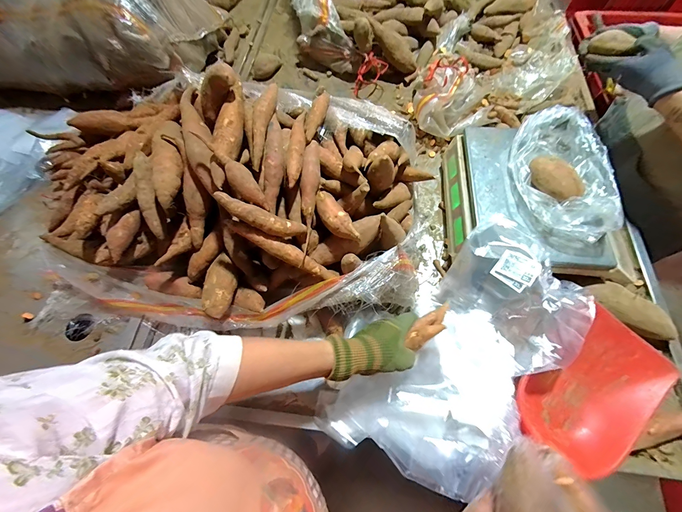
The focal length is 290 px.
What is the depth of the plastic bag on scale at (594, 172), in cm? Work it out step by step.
Endpoints: (546, 108), (593, 244)
Physical size ≈ 26.9 cm
Apparent size = √((593 − 546)² + (244 − 108)²) = 144 px
Distance = focal length × physical size / apparent size = 290 × 26.9 / 144 = 54.2 cm
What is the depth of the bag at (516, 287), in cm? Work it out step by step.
Endpoints: (463, 242), (573, 357)
Physical size ≈ 27.3 cm
Apparent size = √((573 − 463)² + (357 − 242)²) = 159 px
Distance = focal length × physical size / apparent size = 290 × 27.3 / 159 = 49.8 cm
